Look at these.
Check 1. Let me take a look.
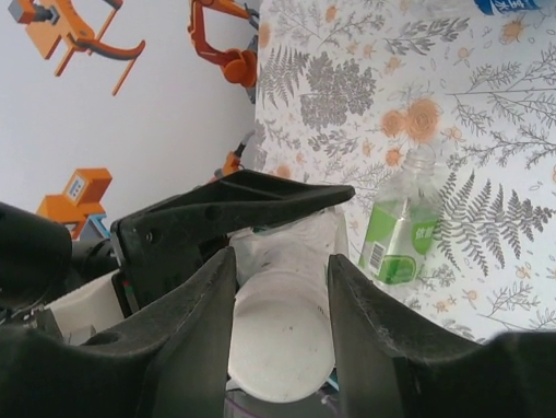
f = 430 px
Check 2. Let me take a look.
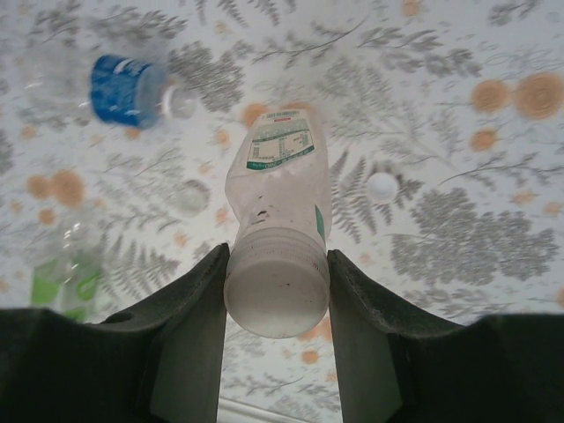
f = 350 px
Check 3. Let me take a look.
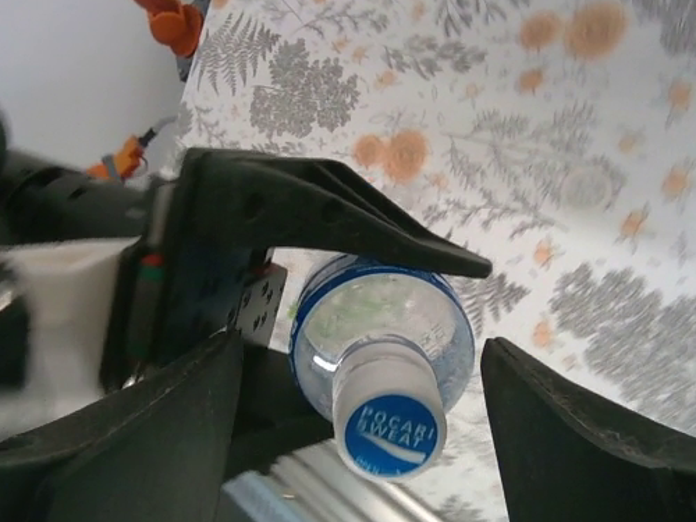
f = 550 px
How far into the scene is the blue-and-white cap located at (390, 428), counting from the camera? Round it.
14 centimeters
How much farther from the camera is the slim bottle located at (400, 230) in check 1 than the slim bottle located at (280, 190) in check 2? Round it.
26 centimeters
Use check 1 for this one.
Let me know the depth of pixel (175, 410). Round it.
7 centimeters
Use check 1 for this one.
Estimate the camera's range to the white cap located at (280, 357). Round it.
14 centimeters
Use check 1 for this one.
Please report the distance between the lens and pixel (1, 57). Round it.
61 centimeters
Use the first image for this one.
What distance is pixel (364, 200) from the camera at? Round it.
54 centimeters
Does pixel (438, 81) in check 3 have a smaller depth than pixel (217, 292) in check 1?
No
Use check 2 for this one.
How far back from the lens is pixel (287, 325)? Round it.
13 centimeters
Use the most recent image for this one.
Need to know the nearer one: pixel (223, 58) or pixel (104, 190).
Pixel (104, 190)
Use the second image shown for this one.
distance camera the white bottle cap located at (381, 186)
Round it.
35 centimeters
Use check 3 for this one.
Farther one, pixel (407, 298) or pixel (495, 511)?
Pixel (495, 511)
